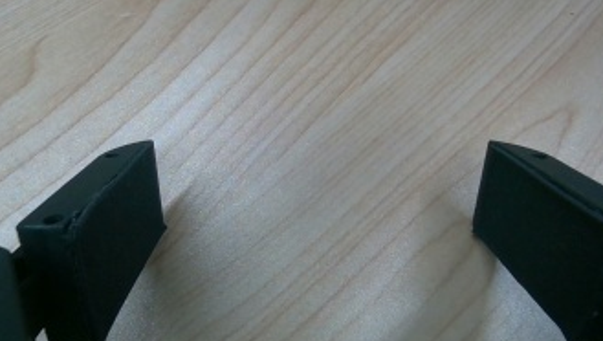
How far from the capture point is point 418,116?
117mm

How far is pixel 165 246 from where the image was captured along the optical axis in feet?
0.325

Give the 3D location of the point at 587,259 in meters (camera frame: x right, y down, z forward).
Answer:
(0.046, 0.014, 0.065)

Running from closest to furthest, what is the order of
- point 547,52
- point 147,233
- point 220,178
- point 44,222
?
point 44,222, point 147,233, point 220,178, point 547,52

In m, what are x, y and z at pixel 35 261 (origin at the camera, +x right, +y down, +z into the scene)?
(-0.041, 0.014, 0.060)

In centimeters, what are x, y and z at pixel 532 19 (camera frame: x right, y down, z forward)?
(7.7, -5.1, 13.4)

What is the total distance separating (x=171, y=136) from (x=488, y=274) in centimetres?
9.1

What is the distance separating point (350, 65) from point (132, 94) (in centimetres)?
6.7

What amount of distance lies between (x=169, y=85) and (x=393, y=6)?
79 millimetres

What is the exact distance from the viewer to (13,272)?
57 millimetres

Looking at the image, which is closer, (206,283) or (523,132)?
(206,283)

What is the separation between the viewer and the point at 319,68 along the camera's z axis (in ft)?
0.404

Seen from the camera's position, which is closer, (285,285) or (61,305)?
(61,305)

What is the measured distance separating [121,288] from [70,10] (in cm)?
10.6

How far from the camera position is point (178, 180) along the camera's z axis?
10.7 cm

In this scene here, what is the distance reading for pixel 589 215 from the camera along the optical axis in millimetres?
64

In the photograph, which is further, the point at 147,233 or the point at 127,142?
the point at 127,142

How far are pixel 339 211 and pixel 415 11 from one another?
76mm

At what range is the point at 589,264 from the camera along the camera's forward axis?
0.213 feet

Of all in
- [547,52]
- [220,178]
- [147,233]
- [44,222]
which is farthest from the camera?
[547,52]

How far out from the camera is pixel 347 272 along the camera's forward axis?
98 mm

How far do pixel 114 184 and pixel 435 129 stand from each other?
0.284 ft

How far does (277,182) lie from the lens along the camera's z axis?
4.22 inches
